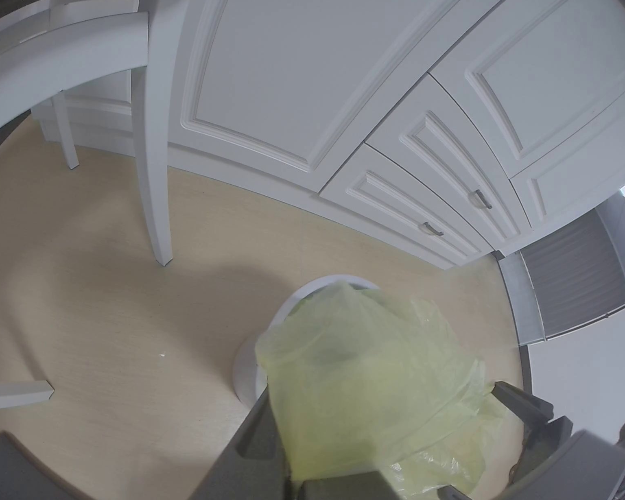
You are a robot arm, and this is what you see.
camera to pixel (x=379, y=207) distance pls Along the camera's viewing axis, pixel (x=379, y=207) is 58.6 centimetres out.
Estimate how far pixel (x=192, y=181) lies from pixel (x=330, y=93) in the physical scene. The distance from pixel (x=330, y=93) to pixel (x=192, y=181) is 37.1 centimetres.
How far back from the lens is pixel (x=330, y=93)? From where the picture was taken, pixel (x=330, y=93) is about 32.8 centimetres away.
From the camera's point of view, which is nearer: pixel (x=165, y=182) or pixel (x=405, y=89)? Between pixel (x=165, y=182) and pixel (x=405, y=89), the one more in the foreground is pixel (x=165, y=182).
Range to pixel (x=192, y=181)? The scene depth at pixel (x=192, y=181) is 46.7 centimetres.
Can you estimate how far pixel (x=405, y=89) is from pixel (x=165, y=182)? Measured point to point, pixel (x=165, y=182) and pixel (x=405, y=89) are 40.7 centimetres apart.
Tell me the distance from the viewpoint to pixel (x=220, y=159). Looking through the camera, pixel (x=220, y=159) is about 44.7 centimetres away.
